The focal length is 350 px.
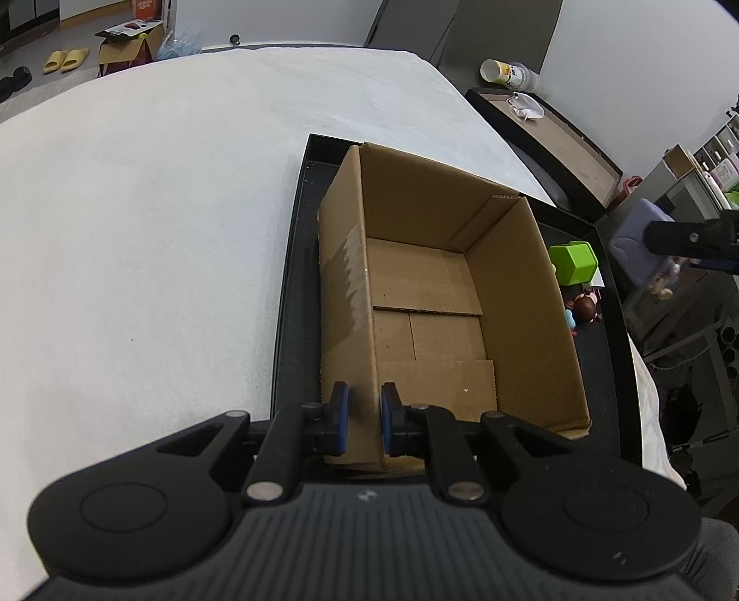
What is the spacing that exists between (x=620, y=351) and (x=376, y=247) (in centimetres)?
34.7

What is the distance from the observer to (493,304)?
278 mm

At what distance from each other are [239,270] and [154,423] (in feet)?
0.445

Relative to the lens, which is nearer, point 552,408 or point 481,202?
point 552,408

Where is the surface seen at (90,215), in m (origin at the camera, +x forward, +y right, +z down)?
(0.236, -0.256, -0.089)

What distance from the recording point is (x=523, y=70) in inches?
26.21

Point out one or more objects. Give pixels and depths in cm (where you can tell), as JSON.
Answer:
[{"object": "black tray", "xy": [289, 296]}, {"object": "white table", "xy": [139, 208], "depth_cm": 25.6}]

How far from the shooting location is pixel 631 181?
0.535 meters

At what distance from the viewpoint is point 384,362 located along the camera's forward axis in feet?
0.801

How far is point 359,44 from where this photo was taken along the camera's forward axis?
1344mm

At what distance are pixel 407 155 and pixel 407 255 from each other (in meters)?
0.091

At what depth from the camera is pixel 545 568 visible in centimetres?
3.7

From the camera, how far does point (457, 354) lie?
270 mm

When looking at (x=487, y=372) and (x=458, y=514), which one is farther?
(x=487, y=372)

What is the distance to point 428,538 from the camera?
47 mm

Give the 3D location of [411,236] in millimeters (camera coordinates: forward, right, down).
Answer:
(291, 39, -64)

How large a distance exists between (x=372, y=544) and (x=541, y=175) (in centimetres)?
64.8

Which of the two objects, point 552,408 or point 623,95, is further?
point 623,95
